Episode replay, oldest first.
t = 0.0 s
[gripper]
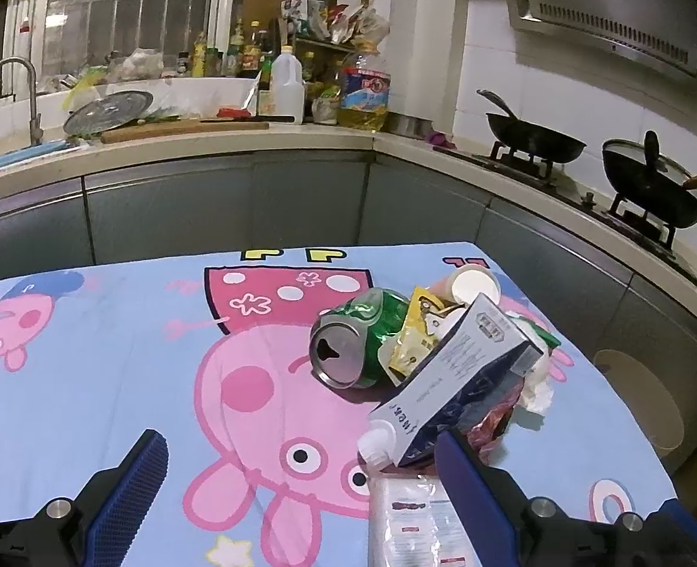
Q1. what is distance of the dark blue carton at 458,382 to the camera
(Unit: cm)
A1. It's roughly 20.1 cm from the lens.

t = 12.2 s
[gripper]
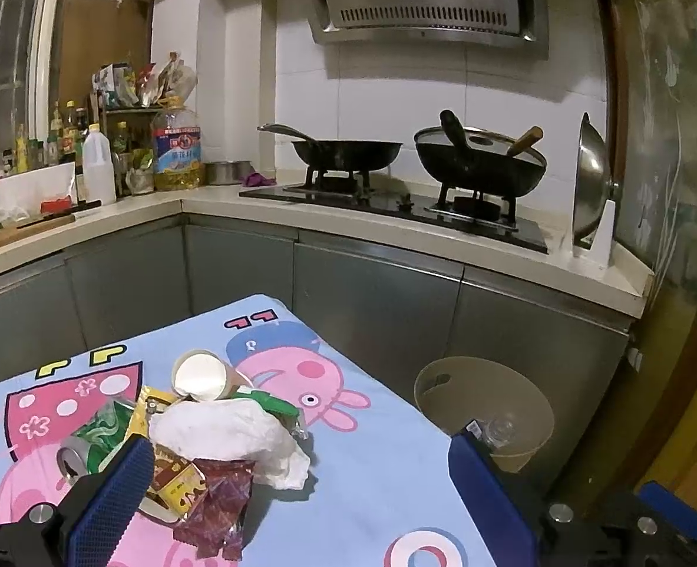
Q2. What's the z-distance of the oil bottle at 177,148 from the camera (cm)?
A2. Roughly 103.4 cm from the viewpoint.

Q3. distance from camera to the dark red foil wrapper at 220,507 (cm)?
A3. I'd estimate 21.2 cm.

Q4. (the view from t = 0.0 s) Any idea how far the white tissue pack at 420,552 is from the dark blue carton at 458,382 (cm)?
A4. Estimated: 10.2 cm.

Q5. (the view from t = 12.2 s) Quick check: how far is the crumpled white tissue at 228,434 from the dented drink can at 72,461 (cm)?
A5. approx 14.6 cm

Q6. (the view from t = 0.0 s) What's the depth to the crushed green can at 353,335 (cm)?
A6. About 27.4 cm from the camera.

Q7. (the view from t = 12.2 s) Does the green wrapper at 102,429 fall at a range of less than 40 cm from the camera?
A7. Yes.

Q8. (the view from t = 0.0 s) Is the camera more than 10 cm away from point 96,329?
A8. Yes.

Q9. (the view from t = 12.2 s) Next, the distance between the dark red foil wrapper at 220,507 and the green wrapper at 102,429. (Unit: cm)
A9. Just about 14.5 cm.

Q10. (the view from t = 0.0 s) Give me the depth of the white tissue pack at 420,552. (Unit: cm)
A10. Roughly 15.6 cm from the viewpoint.

